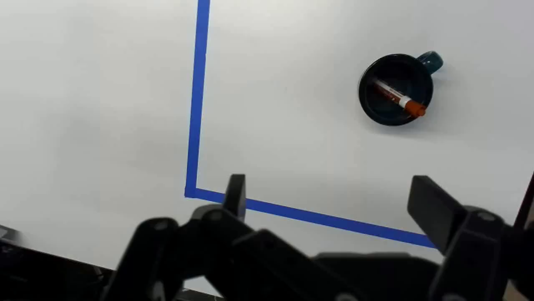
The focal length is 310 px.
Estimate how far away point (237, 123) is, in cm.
60.1
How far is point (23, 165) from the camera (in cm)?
73.2
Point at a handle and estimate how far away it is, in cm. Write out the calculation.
Position in the image: (431, 59)
Edges: (424, 52), (438, 69)
Size in pixels = √((438 - 424)² + (69 - 52)²) = 22 px
Actual size ≈ 3.4 cm
Distance = focal length · actual size / size in pixels = 310 · 3.4 / 22 = 47.9 cm
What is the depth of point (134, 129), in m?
0.65
